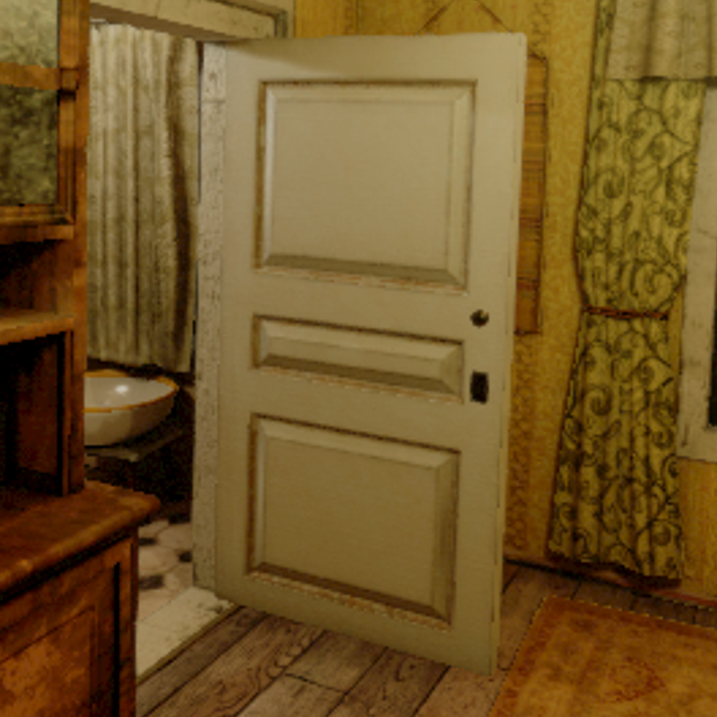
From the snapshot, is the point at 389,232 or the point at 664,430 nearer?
the point at 389,232

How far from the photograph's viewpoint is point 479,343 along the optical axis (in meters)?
2.82

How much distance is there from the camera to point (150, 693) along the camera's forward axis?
302cm

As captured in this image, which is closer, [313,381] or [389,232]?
[389,232]

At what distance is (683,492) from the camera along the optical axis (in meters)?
3.46

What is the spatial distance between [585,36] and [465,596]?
7.01 ft

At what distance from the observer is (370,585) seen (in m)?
3.19

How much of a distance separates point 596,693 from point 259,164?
211cm

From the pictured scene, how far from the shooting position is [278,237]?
3.10 metres

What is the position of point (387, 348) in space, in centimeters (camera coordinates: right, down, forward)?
(11, -5, 299)

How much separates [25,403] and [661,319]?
7.50 feet

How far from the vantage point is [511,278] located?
2.75 m

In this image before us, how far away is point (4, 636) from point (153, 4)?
5.82 ft

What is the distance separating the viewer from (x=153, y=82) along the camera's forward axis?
4143 mm

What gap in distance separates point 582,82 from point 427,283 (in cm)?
116

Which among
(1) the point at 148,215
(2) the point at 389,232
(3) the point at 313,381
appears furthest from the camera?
(1) the point at 148,215

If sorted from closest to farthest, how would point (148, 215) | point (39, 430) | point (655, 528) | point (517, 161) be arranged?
point (39, 430) → point (517, 161) → point (655, 528) → point (148, 215)

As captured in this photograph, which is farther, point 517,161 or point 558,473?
point 558,473

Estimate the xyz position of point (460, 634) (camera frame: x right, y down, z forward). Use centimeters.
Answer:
(35, 89, 306)

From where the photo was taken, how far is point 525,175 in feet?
11.4

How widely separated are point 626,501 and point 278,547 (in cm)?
135

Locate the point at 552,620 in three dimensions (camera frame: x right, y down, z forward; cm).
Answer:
(74, 95, 341)

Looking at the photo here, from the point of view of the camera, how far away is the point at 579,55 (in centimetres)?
329
